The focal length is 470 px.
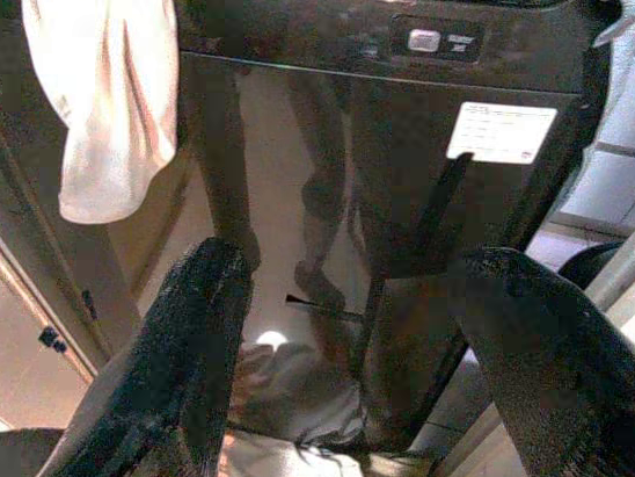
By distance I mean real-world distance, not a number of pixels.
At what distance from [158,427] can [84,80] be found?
358 millimetres

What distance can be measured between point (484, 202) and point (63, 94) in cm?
35.2

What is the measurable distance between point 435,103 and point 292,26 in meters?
0.114

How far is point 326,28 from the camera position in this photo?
0.312 m

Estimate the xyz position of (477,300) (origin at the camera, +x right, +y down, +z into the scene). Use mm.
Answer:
(32, 12, 93)

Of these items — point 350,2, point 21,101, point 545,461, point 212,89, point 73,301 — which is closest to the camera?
point 545,461

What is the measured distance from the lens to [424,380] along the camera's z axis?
0.632 meters

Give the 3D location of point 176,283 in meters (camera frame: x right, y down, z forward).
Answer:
(-0.023, 0.007, 0.077)

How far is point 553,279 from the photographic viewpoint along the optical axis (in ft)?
0.261

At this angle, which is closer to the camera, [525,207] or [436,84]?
[436,84]

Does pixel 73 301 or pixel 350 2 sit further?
pixel 73 301

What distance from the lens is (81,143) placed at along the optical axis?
1.175 ft

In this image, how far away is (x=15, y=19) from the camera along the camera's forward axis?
368 millimetres

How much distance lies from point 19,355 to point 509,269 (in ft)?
2.920

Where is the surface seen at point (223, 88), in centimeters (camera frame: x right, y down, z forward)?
(-7.3, -11.5, 35.4)

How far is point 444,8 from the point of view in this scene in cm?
29.4

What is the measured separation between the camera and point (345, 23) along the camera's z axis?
30.7 cm

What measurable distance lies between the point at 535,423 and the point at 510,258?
2.9cm

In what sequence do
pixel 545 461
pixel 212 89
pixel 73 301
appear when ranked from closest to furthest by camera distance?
pixel 545 461
pixel 212 89
pixel 73 301

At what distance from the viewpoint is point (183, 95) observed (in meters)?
0.363

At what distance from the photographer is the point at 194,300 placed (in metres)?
0.073

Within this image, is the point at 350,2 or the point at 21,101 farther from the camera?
the point at 21,101

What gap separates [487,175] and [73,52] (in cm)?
32.9
